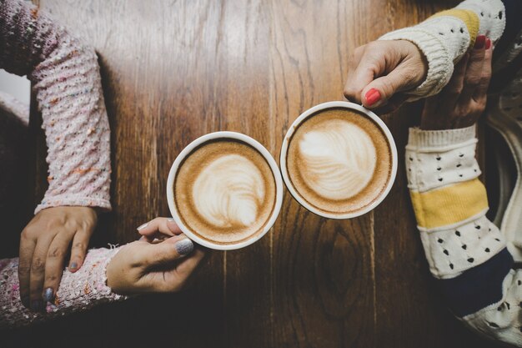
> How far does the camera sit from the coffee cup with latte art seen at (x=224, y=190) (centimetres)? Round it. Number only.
29
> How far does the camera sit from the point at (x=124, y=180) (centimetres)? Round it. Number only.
39
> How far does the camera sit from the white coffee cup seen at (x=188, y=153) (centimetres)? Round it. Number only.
28
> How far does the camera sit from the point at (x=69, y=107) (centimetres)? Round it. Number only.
34
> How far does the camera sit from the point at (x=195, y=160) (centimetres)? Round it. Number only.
29
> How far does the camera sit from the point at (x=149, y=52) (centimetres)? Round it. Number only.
40
